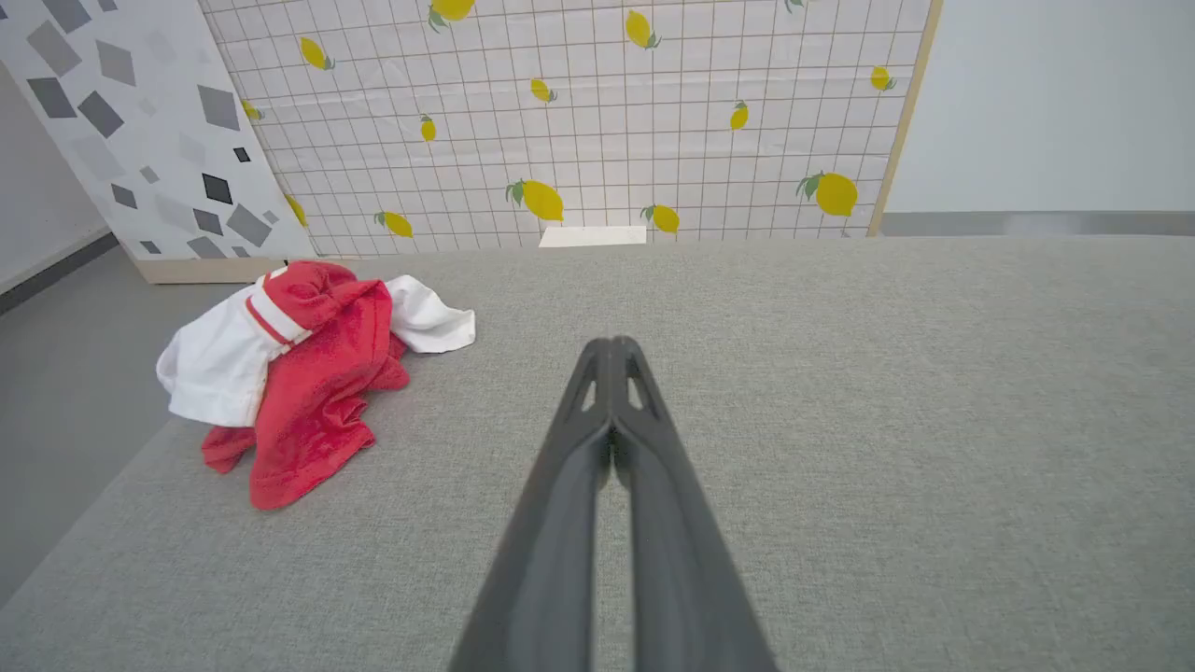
the white sleeve at [433, 328] span across	4 cm
depth reading for the white sleeve at [433, 328]	33 cm
the white sleeve at [433, 328] long side	6 cm
